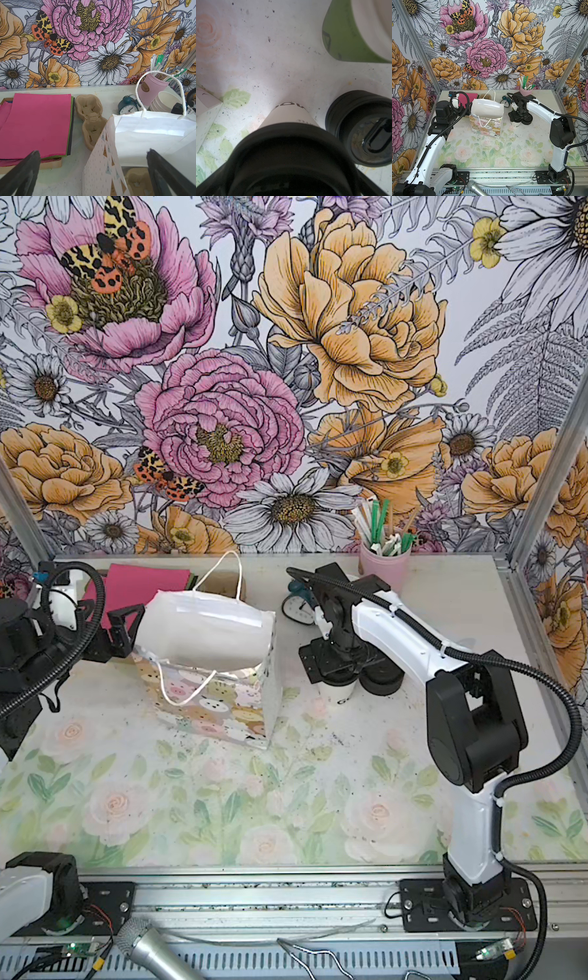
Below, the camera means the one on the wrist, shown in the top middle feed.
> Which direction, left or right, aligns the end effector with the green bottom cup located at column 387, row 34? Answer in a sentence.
With the gripper as reference, the green bottom cup located at column 387, row 34 sits to the right.
